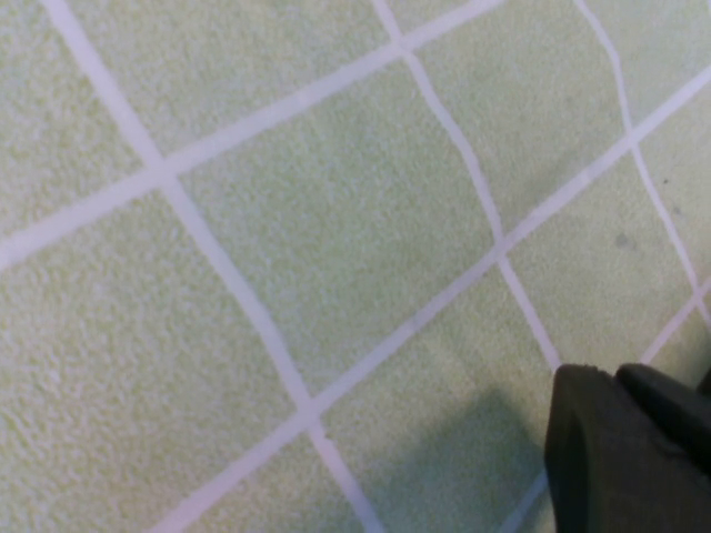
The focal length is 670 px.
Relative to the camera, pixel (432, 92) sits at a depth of 0.112 metres.
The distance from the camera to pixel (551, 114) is 0.128 metres.
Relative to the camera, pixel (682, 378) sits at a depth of 0.146 metres.
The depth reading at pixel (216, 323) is 0.089 metres.
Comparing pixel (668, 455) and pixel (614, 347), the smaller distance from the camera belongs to pixel (668, 455).
